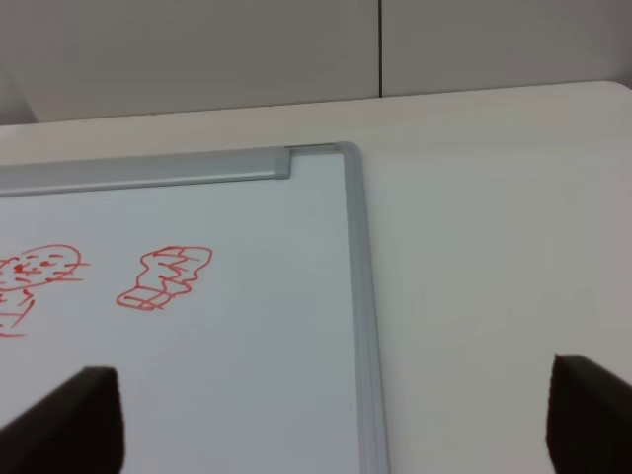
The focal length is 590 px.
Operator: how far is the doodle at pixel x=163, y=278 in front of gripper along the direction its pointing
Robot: 354 mm ahead.
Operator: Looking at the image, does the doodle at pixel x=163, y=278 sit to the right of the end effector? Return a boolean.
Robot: False
